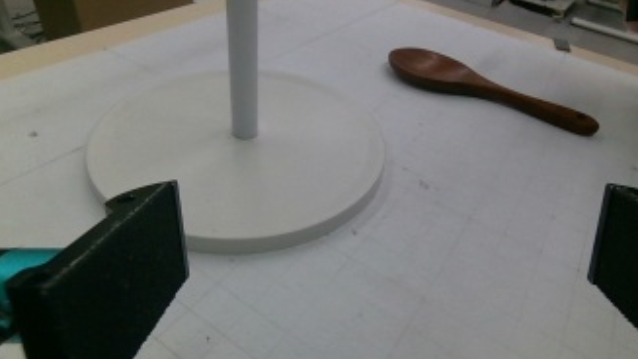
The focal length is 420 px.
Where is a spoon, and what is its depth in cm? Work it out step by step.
Location: (486, 88)
Opposite edges: (388, 58), (592, 118)
Size in the image = √((592 − 388)² + (118 − 58)²) = 213 px
Actual size ≈ 20.8 cm
Depth = focal length × actual size ÷ size in the image = 420 × 20.8 ÷ 213 = 41.0 cm
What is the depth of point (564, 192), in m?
0.32
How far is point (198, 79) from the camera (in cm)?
36.7
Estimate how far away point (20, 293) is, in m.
0.06
